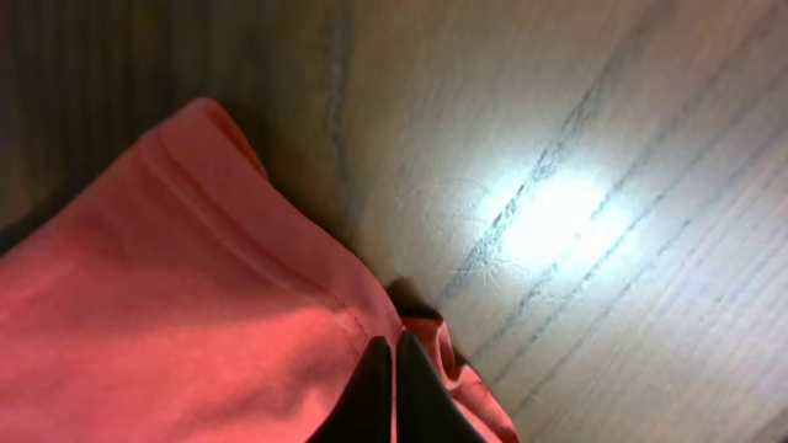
Q: Could you estimate how far the red fabric located at (192, 311) is from the fingertips of the gripper? A rough figure will do. Use a full sentence.
A: The red fabric located at (192, 311) is located 55 mm from the end effector's fingertips.
